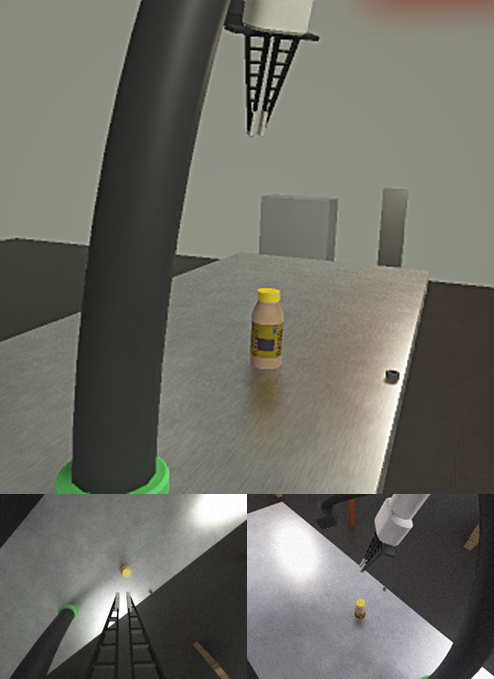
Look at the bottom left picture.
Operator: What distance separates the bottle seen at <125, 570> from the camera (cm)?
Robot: 35.8 cm
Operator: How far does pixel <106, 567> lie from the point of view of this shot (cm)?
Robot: 45.2 cm
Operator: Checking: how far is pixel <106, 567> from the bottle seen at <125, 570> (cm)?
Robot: 12.8 cm
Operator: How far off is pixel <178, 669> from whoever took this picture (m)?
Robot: 1.784 m
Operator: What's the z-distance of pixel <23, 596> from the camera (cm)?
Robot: 46.7 cm
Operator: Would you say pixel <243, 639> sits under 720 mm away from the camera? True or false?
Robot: false
